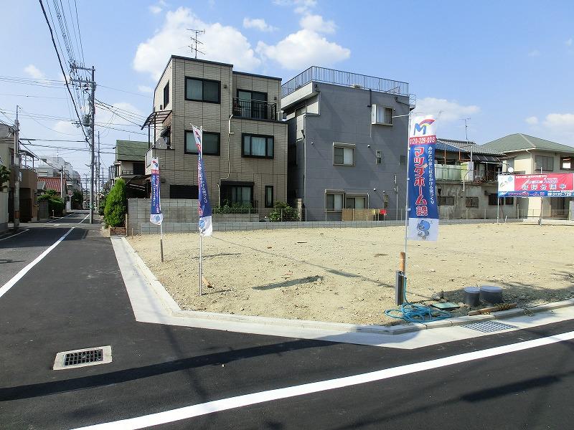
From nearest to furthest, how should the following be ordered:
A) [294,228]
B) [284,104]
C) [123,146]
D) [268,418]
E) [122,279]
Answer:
1. [268,418]
2. [122,279]
3. [294,228]
4. [284,104]
5. [123,146]

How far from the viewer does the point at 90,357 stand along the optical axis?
4.88 meters

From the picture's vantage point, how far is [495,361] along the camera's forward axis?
4.89 metres

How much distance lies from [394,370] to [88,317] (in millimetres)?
5278

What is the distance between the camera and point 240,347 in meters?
5.23

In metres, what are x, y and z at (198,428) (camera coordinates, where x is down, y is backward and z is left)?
(1.95, -3.33, 0.80)

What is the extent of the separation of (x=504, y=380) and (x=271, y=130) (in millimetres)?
21658

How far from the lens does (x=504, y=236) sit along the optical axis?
20.5 meters

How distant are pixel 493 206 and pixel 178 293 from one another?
34.9m

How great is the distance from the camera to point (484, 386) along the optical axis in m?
4.20

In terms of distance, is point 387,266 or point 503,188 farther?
point 503,188

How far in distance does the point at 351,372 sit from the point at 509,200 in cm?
3799

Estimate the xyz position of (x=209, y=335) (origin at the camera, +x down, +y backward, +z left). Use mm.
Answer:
(1878, -5730, 1206)

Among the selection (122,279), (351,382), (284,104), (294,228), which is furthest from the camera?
(284,104)

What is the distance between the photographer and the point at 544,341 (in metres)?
5.62

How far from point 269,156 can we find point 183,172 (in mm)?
5705

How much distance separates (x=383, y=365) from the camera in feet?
15.5

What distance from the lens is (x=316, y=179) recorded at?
995 inches

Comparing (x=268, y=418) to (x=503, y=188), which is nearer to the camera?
(x=268, y=418)

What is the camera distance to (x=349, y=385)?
4.21m

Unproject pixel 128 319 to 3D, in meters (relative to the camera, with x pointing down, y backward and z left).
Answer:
(1.86, -6.53, 2.83)

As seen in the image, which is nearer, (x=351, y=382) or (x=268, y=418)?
(x=268, y=418)

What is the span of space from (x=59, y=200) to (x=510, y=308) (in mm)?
53236
